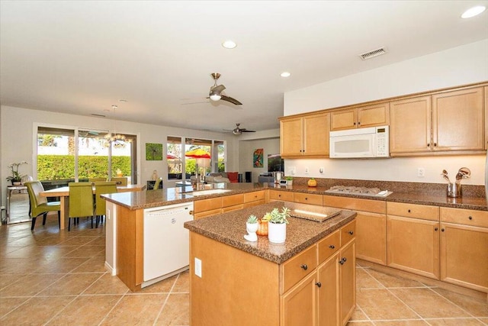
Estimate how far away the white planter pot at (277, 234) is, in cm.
118.5
